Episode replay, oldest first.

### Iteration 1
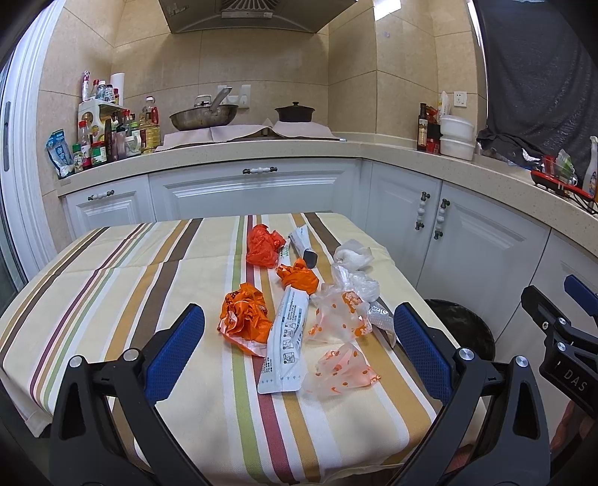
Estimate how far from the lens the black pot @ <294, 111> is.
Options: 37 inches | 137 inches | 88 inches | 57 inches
37 inches

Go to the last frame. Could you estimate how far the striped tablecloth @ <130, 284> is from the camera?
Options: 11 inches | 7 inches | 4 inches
11 inches


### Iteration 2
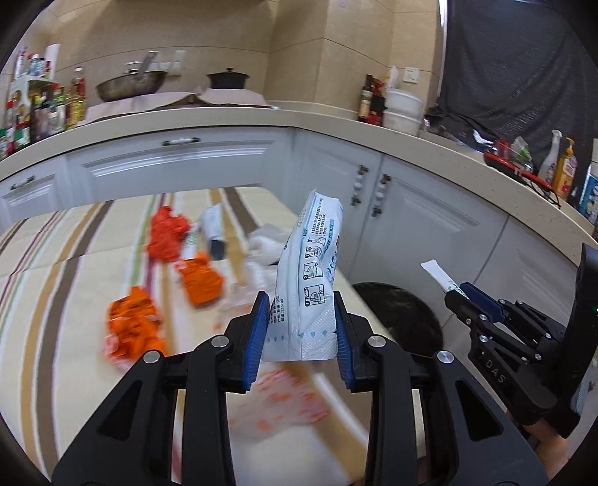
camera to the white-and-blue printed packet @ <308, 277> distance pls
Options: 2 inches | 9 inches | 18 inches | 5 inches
5 inches

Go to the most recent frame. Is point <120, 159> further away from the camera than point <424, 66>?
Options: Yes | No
No


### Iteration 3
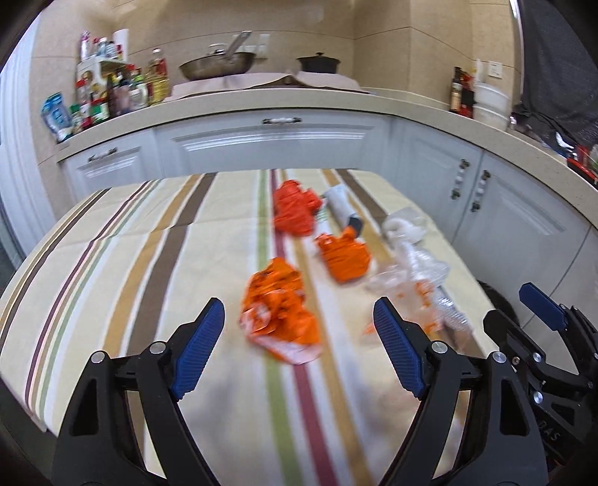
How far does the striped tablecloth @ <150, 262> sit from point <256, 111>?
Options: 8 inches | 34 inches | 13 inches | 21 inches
21 inches

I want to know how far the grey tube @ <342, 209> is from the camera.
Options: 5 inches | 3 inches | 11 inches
11 inches

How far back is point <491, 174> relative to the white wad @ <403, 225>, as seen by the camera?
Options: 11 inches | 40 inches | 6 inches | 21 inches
6 inches

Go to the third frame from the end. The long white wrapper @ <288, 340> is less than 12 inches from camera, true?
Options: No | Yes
Yes

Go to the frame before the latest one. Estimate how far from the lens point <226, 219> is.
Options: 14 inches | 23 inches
14 inches

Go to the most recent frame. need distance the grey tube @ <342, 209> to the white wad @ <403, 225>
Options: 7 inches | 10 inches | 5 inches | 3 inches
3 inches

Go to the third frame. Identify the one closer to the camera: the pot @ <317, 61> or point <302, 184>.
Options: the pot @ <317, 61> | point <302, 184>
point <302, 184>

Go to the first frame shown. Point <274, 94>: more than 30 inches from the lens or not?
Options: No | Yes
Yes

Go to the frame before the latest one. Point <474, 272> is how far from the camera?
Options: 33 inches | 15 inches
15 inches

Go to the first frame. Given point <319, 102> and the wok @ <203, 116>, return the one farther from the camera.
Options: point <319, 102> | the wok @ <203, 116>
point <319, 102>

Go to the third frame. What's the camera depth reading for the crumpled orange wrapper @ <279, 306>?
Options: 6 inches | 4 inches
6 inches

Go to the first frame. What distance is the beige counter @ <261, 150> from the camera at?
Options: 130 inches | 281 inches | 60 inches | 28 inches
28 inches

